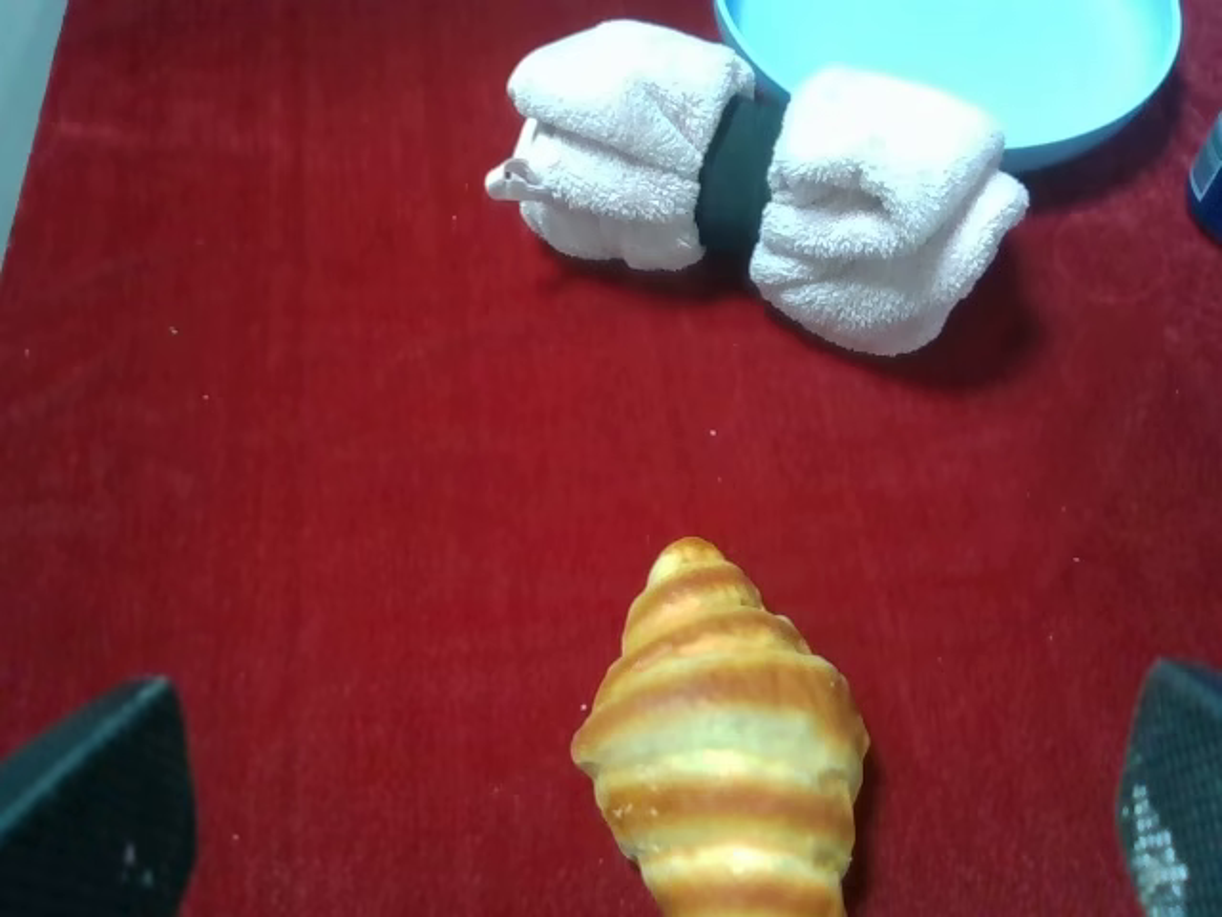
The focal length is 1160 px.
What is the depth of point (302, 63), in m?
0.54
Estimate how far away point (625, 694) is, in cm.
34.0
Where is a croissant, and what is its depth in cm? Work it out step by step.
Position in the image: (722, 746)
Edges: (591, 714), (865, 754)
Span in pixels = √((865 − 591)² + (754 − 714)²) = 277 px
Actual span ≈ 8.2 cm
Distance from the camera = focal length × actual span ÷ span in pixels = 1160 × 8.2 ÷ 277 = 34.3 cm
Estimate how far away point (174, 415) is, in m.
0.44
